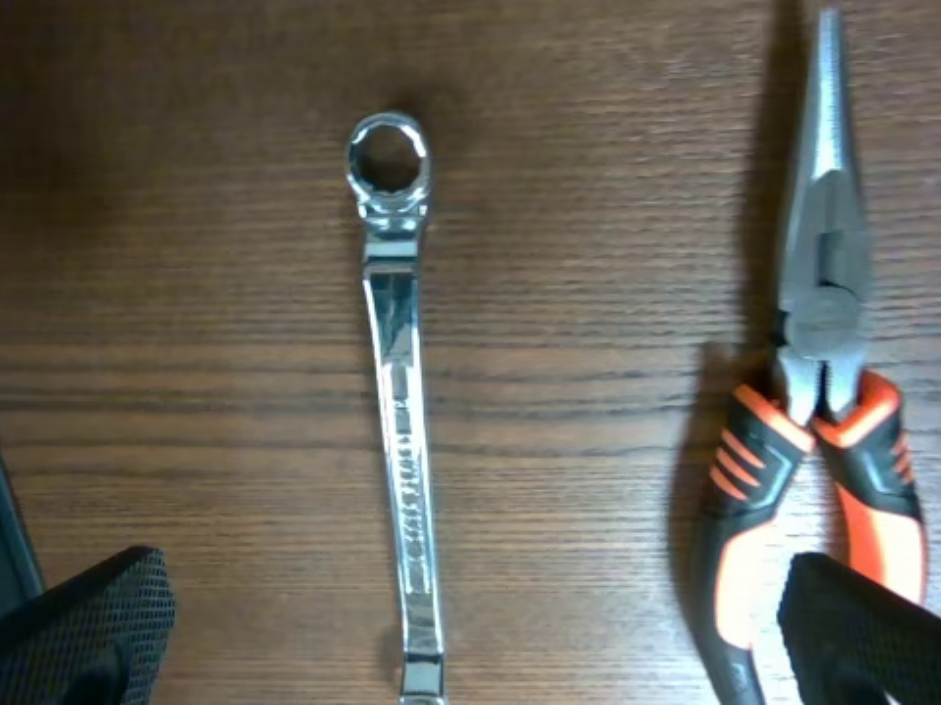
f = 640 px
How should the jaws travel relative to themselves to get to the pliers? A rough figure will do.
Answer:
8cm to the right, then 0cm up, then 5cm forward
